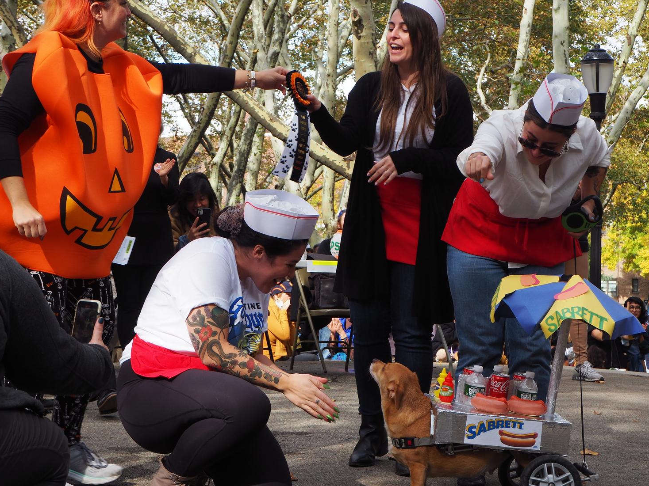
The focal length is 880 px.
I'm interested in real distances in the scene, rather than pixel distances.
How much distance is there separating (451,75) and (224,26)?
17914 millimetres

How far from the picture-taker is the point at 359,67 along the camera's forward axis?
30.6 ft

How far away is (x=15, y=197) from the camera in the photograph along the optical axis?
3.33 metres

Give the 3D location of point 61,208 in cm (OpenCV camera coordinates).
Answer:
(-103, -14, 348)

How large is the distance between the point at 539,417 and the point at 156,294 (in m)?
1.61

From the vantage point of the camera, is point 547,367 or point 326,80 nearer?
point 547,367

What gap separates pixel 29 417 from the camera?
2.24m

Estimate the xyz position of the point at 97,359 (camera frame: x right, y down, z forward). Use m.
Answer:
(-0.61, 0.31, 2.39)

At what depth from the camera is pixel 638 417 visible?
256 inches

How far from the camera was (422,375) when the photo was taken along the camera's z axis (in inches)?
168

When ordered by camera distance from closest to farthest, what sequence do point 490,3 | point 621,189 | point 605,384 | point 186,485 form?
point 186,485 → point 605,384 → point 490,3 → point 621,189

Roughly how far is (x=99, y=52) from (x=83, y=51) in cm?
8

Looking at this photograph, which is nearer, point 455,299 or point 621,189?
point 455,299

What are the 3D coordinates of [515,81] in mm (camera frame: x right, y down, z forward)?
(3379, -2867, 15521)

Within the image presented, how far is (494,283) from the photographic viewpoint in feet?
12.7

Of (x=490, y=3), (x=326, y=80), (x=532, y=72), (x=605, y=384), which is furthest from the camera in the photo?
(x=490, y=3)

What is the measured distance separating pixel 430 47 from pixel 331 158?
6.49m

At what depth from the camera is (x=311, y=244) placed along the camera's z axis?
733 inches

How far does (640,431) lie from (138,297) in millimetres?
3394

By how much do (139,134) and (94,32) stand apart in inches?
17.7

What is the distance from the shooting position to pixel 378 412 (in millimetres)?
4376

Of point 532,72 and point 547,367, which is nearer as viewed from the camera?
point 547,367

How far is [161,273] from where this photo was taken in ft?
11.5
